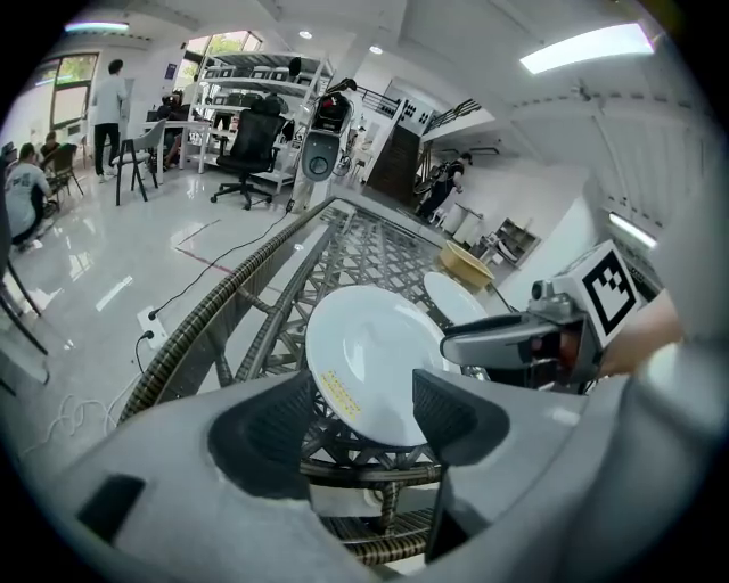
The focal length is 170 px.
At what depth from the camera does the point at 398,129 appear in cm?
368.6

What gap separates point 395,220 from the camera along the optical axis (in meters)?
2.932

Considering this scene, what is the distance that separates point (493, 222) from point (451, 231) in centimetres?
99.0

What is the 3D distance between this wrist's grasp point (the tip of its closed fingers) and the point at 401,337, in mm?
42

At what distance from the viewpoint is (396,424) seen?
3.73 inches

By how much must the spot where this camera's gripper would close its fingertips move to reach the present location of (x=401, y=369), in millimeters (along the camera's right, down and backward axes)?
(21, 11, -16)

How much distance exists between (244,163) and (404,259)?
1.917m

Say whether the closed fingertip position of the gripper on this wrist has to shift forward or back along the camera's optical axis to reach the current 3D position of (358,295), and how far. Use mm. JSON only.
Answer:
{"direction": "forward", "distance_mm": 34}

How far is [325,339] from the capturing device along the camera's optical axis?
0.370ft

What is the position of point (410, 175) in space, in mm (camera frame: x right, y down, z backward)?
(1246, -3029, -4077)

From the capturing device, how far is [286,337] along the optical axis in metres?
0.138

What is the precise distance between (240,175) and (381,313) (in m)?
2.124

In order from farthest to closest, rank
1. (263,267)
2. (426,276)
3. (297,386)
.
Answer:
(426,276) > (263,267) > (297,386)

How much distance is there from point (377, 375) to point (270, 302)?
0.389ft

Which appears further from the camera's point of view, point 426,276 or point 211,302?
point 426,276

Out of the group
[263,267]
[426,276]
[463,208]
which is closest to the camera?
[263,267]

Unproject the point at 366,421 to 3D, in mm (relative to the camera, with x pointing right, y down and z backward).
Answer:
(1, 82, -90)

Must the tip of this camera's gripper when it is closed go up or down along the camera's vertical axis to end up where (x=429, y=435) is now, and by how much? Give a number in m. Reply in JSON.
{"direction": "down", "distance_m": 0.021}

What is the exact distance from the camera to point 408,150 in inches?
154.74

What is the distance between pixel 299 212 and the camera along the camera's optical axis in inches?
61.73

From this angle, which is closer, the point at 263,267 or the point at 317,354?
the point at 317,354

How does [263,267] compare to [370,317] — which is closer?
[370,317]

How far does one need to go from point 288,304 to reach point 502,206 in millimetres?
4208

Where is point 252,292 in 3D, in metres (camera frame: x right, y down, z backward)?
(-0.105, 0.004, -0.145)

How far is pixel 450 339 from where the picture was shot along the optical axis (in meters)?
0.144

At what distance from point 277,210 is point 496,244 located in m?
3.337

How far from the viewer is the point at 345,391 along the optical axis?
0.324 ft
